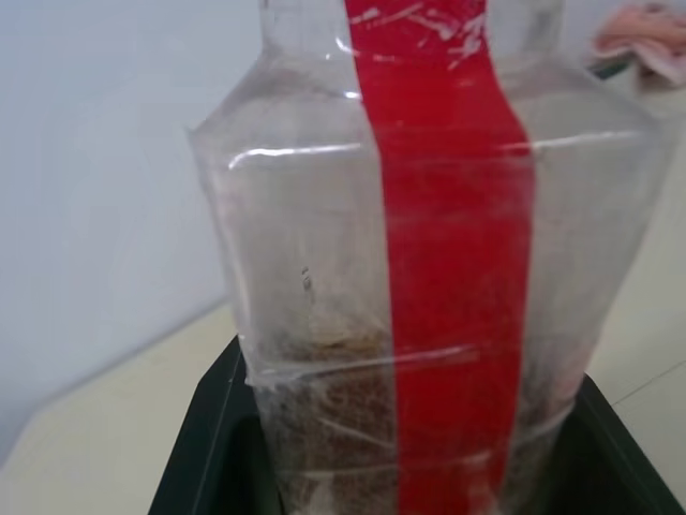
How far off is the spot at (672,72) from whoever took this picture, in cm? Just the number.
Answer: 46.9
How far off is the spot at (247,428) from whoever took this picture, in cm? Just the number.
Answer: 6.2
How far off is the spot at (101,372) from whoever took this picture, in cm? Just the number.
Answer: 50.3
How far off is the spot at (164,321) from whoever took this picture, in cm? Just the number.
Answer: 50.3
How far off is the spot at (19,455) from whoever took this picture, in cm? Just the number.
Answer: 45.8
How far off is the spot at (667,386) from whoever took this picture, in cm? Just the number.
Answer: 21.3
